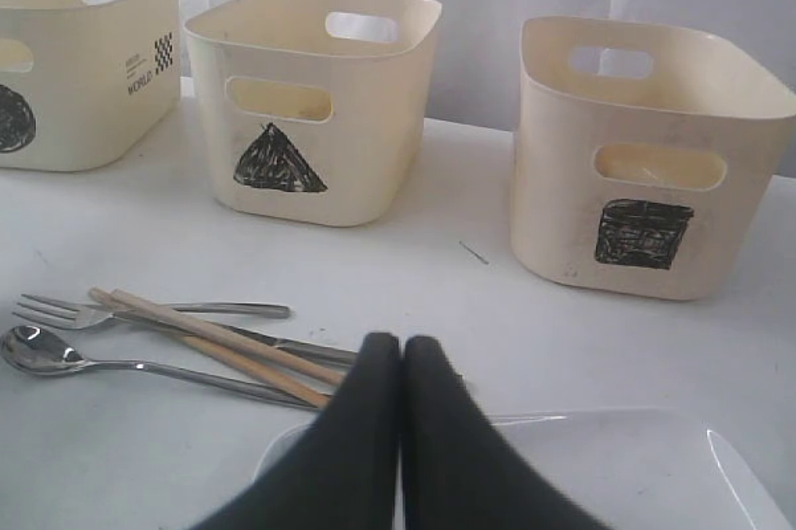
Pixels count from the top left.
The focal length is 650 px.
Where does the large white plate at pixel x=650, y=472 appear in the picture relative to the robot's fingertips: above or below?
Below
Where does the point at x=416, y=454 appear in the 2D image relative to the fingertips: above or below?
Below
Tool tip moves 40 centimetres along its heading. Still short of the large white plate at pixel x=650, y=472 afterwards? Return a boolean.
False
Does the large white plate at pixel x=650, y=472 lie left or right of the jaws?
right
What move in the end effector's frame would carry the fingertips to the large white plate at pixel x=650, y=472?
12.8 centimetres right, then 17.1 centimetres down, then 16.0 centimetres forward
